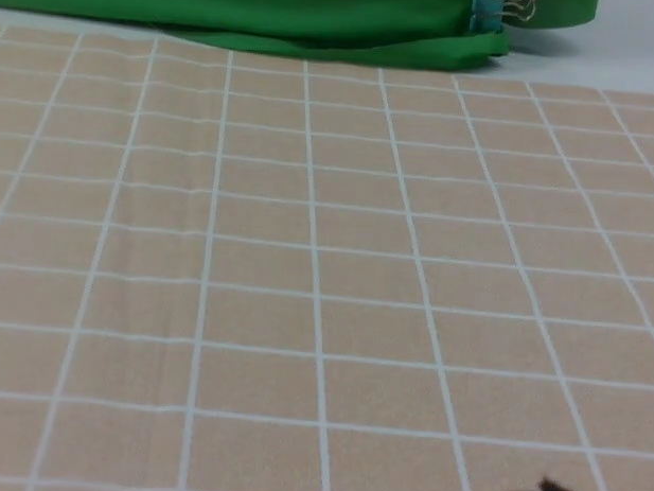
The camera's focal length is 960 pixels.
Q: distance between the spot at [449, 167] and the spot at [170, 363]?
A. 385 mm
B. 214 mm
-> B
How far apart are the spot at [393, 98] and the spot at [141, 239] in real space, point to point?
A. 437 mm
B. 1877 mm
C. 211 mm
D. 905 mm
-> C
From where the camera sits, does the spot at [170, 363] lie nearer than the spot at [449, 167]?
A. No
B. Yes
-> B
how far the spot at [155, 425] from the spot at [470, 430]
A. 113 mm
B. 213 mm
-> A
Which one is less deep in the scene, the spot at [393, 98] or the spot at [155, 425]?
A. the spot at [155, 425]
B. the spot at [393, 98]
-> A
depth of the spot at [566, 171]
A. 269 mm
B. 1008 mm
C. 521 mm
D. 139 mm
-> C
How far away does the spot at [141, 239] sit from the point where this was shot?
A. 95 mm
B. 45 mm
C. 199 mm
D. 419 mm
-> D
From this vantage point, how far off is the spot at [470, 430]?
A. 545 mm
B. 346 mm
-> B
